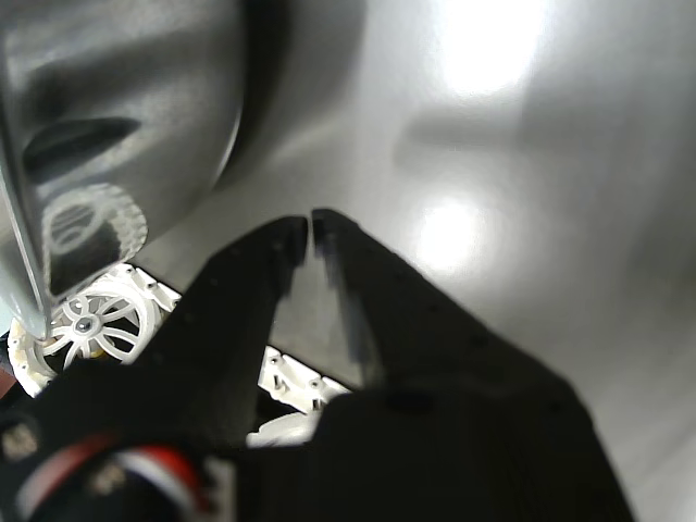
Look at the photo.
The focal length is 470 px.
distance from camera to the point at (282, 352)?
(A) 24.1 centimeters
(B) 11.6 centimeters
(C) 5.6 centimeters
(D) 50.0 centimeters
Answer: (A)
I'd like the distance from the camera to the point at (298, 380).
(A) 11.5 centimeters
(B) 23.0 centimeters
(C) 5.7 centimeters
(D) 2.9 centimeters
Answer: (B)
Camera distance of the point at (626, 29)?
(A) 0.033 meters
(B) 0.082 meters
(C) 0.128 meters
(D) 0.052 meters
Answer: (B)
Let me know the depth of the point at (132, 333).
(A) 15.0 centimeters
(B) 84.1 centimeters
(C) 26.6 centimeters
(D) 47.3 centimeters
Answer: (C)
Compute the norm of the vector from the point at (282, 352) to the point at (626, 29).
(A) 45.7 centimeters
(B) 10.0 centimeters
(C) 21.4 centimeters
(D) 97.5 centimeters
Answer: (C)
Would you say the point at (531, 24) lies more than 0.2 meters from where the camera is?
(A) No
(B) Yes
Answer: (A)
